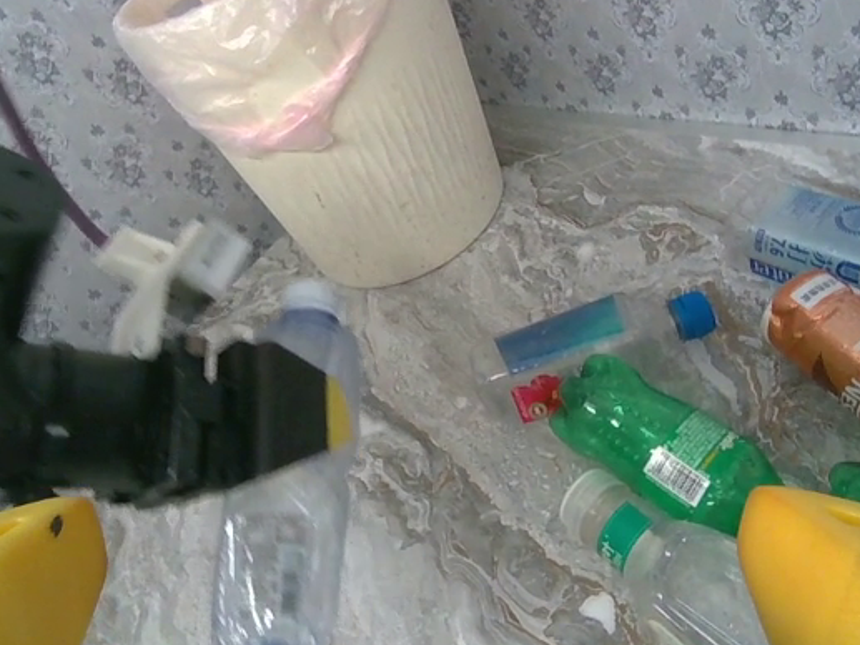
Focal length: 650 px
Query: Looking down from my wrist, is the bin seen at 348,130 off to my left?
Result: yes
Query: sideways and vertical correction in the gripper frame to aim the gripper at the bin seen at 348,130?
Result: 5.0 cm left / 3.8 cm down
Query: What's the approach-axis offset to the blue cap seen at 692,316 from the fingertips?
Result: around 30.3 cm
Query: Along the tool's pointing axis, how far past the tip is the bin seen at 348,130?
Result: around 43.1 cm
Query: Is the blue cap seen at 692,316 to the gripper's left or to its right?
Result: right
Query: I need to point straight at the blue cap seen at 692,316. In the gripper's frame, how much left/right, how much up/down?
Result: 18.2 cm right / 13.2 cm down
